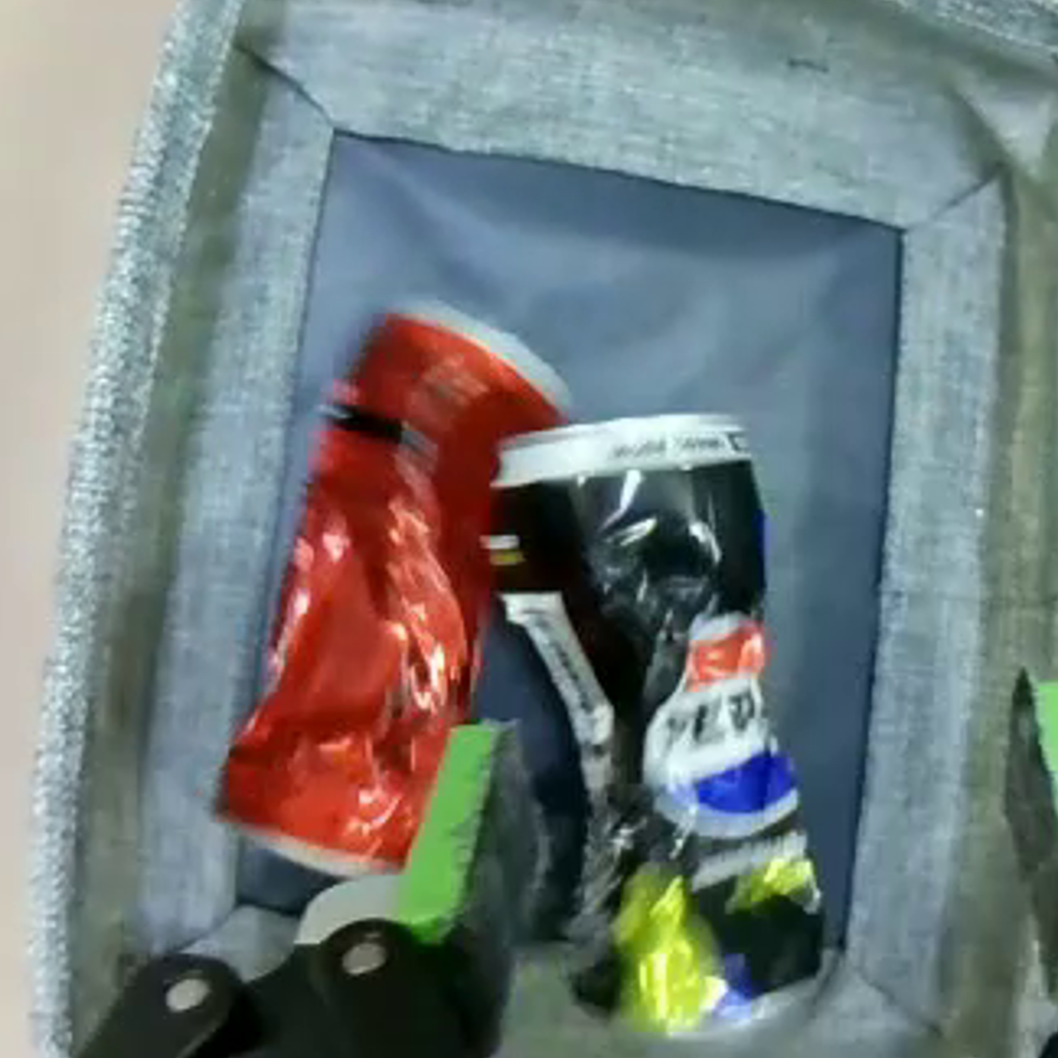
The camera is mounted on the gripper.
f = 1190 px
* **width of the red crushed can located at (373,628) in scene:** 4.6 centimetres
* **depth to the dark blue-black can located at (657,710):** 22.9 centimetres
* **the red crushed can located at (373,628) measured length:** 12.3 centimetres
